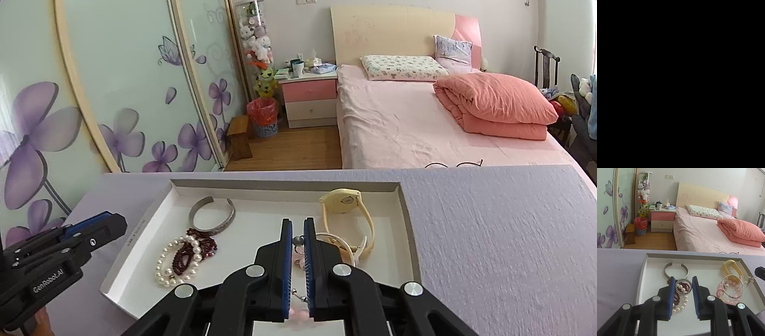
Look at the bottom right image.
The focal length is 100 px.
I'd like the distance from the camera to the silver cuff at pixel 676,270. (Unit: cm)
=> 27.5
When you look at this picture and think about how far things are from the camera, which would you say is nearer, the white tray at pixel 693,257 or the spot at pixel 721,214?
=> white tray at pixel 693,257
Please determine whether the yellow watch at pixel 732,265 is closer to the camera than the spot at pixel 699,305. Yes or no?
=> No
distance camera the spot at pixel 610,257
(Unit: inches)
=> 10.6
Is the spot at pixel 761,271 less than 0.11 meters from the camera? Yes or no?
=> No
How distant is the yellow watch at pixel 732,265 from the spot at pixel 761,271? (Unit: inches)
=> 6.3
